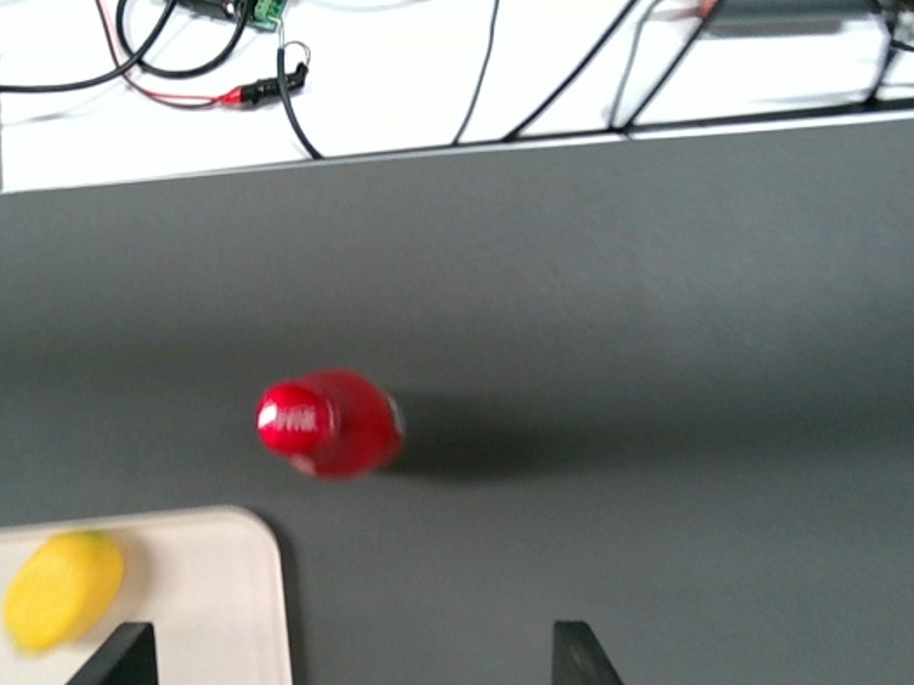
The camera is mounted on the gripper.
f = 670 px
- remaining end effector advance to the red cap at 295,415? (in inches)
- 4 in
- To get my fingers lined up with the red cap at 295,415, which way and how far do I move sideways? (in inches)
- 1 in to the left
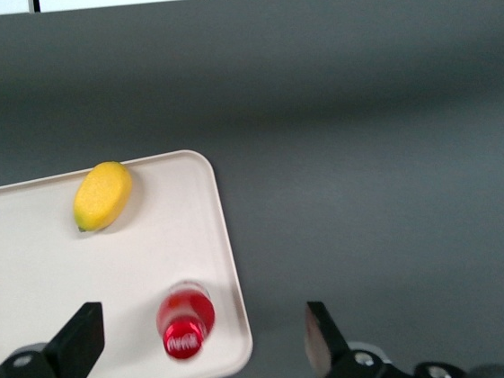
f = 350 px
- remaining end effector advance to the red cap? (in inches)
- 6 in
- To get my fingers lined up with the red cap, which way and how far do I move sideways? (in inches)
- 1 in to the left
